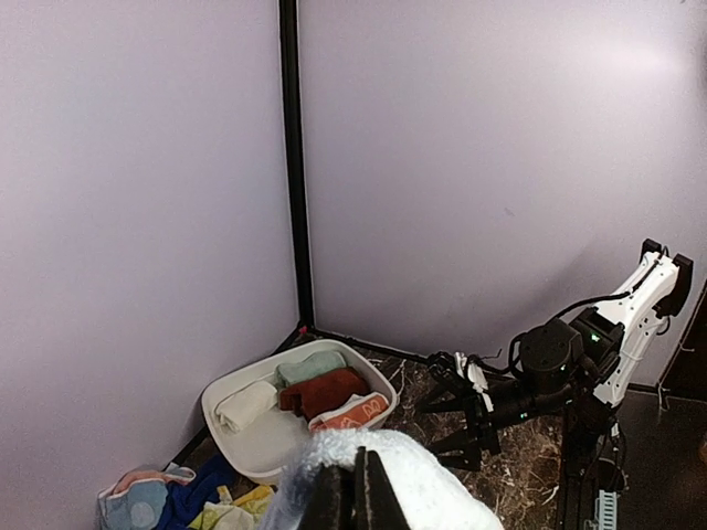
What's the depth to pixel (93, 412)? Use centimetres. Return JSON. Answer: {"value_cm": 49.0}
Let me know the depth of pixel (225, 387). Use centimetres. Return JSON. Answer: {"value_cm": 75.1}
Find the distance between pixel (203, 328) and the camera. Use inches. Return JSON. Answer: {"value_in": 28.6}
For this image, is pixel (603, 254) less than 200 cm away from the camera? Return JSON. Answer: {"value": true}
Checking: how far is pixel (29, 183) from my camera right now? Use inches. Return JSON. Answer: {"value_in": 14.1}
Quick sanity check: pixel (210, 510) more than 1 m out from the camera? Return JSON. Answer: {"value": false}
